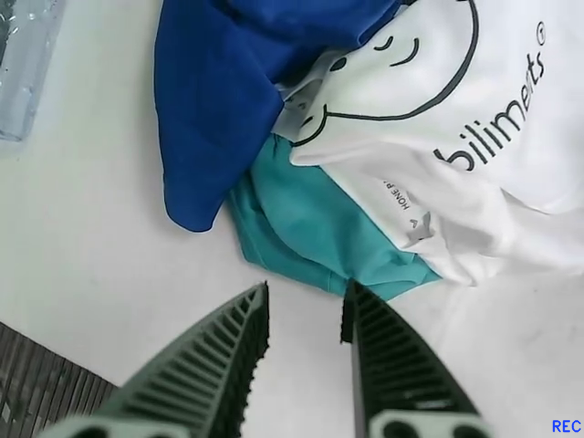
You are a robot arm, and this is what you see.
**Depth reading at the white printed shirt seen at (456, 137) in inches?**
7.2 in

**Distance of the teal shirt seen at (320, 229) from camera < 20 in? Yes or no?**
yes

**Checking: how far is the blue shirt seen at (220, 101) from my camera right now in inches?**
9.4 in

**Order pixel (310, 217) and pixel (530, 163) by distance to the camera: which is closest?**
pixel (530, 163)

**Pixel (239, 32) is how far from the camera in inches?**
9.2 in

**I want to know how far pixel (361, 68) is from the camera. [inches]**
7.7 in

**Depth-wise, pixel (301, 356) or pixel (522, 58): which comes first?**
pixel (522, 58)

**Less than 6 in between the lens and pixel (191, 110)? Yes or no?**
no

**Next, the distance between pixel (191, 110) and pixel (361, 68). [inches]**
4.2 in

